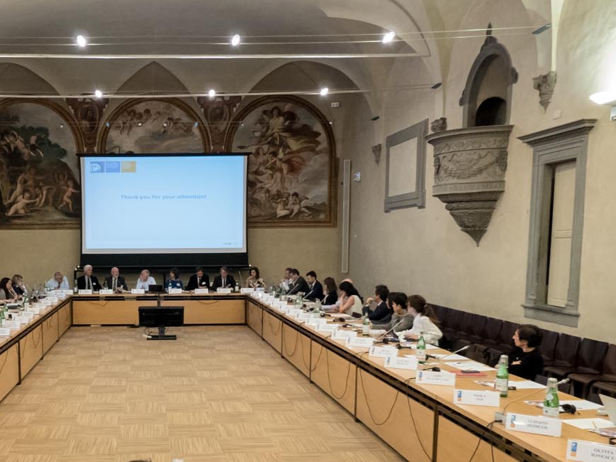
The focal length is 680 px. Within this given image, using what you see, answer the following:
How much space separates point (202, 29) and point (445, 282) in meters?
7.02

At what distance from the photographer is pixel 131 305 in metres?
13.6

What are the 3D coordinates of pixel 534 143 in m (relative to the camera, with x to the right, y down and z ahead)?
(2.75, -1.04, 9.72)

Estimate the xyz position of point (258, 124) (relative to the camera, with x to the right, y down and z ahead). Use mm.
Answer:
(-1314, -2581, 17299)

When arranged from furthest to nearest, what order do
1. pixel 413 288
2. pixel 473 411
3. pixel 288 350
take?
pixel 413 288, pixel 288 350, pixel 473 411

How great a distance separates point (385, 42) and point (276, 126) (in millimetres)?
5249

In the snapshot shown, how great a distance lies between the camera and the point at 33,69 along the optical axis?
15.0 m

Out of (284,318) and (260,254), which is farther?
(260,254)

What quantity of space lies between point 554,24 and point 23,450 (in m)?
7.75

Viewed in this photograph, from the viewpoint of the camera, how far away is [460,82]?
11712mm

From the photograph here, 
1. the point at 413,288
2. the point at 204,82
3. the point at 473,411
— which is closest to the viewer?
the point at 473,411

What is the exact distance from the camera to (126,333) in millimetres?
12505

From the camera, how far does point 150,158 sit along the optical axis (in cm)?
1616

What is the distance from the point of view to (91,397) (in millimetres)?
7421

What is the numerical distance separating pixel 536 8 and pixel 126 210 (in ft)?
32.2

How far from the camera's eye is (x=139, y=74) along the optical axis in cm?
1634

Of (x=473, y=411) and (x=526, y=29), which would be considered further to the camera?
(x=526, y=29)

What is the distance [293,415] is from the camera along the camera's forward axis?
7.15m

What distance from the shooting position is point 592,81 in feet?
28.3

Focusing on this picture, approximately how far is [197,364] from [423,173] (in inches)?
223

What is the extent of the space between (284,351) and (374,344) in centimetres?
321

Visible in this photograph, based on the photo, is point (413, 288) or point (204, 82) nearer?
point (413, 288)

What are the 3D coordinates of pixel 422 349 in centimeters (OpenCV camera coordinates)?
(104, 114, 673)
